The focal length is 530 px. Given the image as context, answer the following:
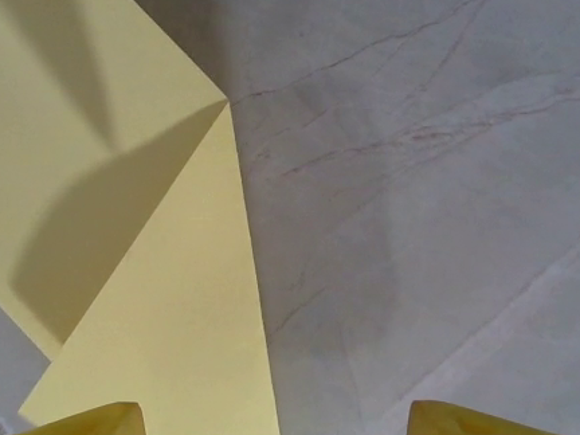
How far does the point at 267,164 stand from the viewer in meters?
0.15

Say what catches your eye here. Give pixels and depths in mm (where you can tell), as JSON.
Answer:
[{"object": "sheet", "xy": [157, 310]}, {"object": "pale marbled tabletop", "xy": [493, 176], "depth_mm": 151}]

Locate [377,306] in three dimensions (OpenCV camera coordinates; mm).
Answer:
(25, 25, 149)

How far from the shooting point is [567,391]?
0.15 meters

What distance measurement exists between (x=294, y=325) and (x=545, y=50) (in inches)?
4.16

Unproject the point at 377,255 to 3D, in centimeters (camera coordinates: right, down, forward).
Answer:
(2.5, 1.1, 14.9)

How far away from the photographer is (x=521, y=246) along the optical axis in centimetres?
15.1

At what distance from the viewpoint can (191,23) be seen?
14.9 cm

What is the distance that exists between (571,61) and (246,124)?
9.4 cm

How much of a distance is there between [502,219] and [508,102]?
0.03 metres

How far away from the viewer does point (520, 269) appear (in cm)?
15.0

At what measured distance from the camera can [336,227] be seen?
149 millimetres

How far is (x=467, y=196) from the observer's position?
151mm

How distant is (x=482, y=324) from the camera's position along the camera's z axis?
15.0 cm

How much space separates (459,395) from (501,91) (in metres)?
0.09
